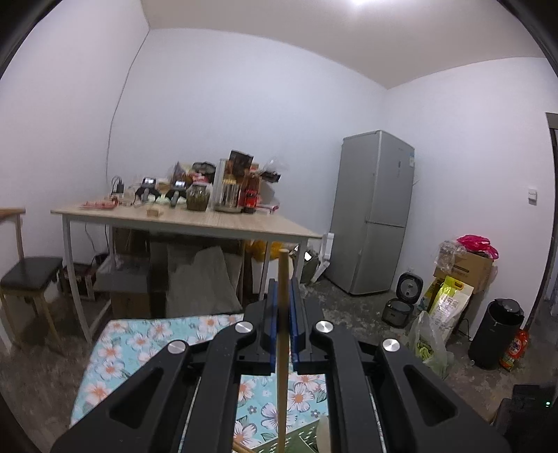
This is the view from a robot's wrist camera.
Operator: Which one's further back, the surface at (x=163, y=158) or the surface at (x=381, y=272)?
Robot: The surface at (x=381, y=272)
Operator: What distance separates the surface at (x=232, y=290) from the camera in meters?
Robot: 1.41 meters
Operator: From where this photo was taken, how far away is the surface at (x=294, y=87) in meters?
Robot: 1.96 meters
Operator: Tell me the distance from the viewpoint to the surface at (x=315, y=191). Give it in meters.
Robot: 2.28 meters
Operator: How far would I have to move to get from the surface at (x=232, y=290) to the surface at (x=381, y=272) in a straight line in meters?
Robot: 1.53 meters
